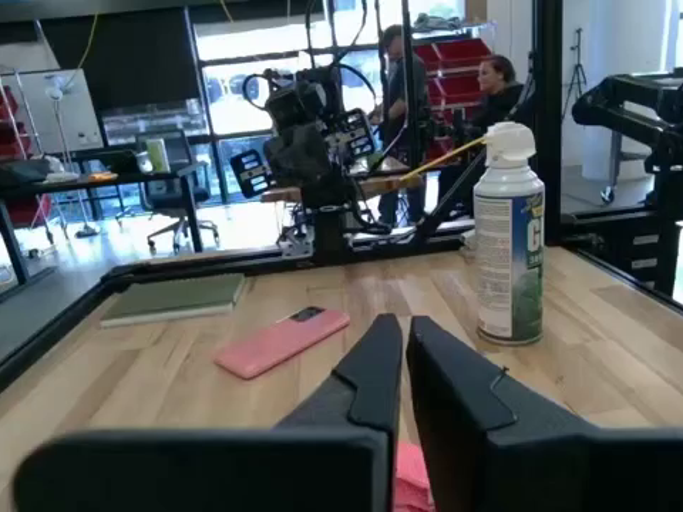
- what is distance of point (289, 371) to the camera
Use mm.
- Close to 464 mm.
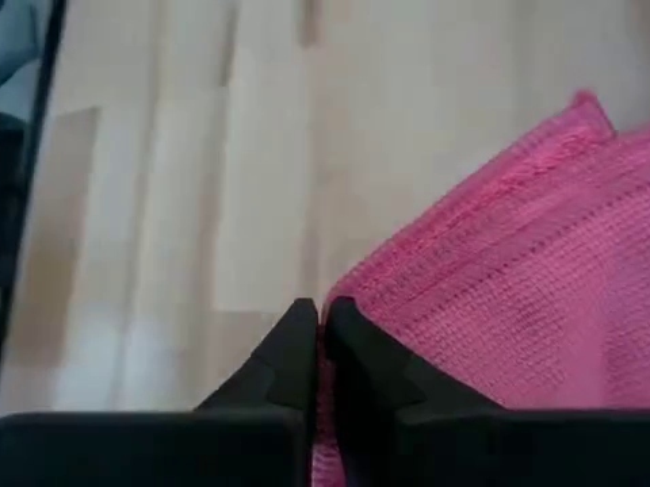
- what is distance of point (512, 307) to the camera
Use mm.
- Close to 118 mm.
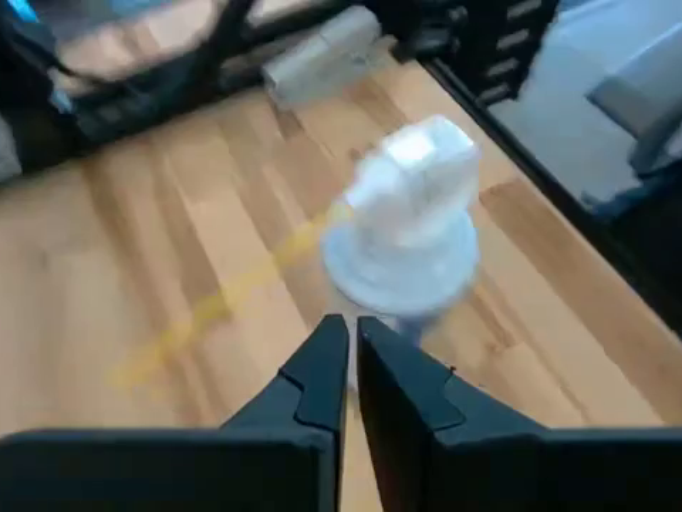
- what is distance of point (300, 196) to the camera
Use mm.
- Close to 397 mm.
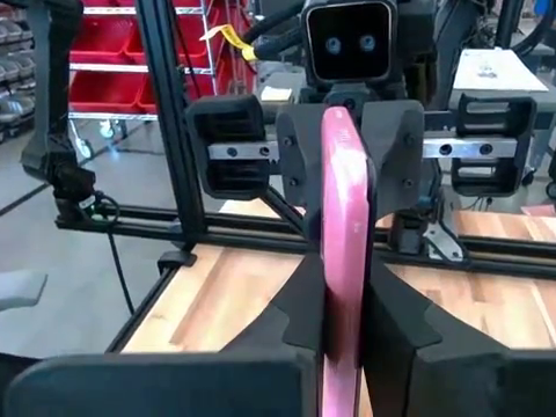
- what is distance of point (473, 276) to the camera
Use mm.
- Close to 558 mm.
